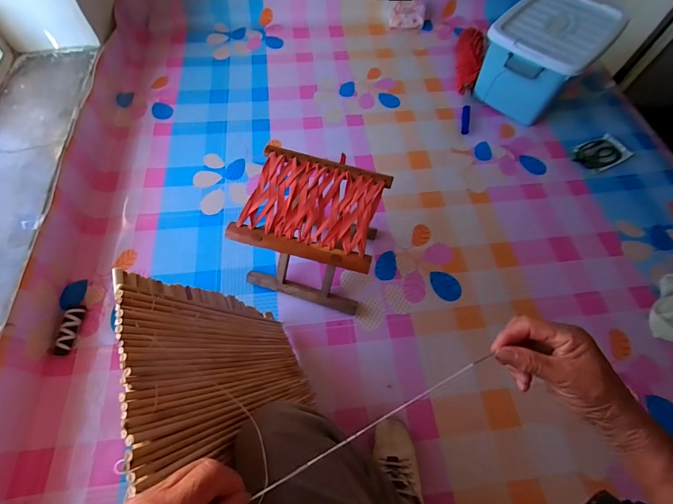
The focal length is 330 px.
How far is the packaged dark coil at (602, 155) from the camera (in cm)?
106.2
